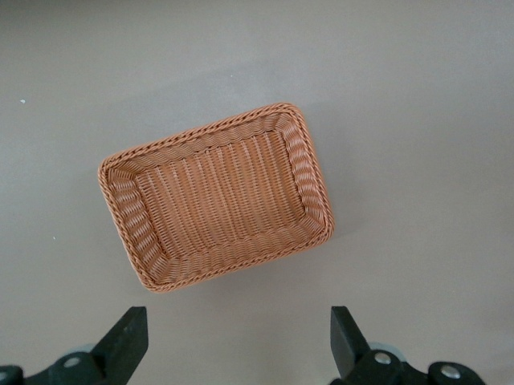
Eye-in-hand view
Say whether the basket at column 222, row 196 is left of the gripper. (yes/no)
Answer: yes
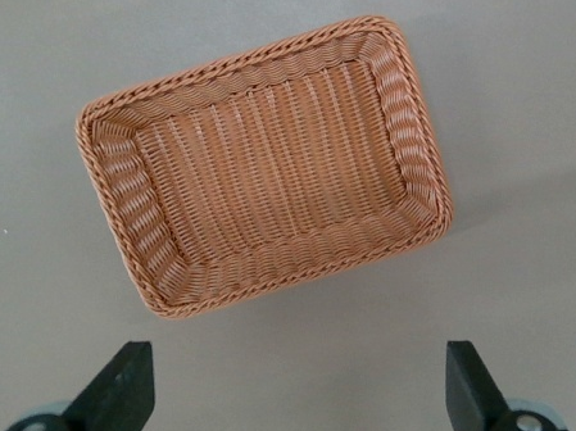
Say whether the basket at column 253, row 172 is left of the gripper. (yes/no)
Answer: yes
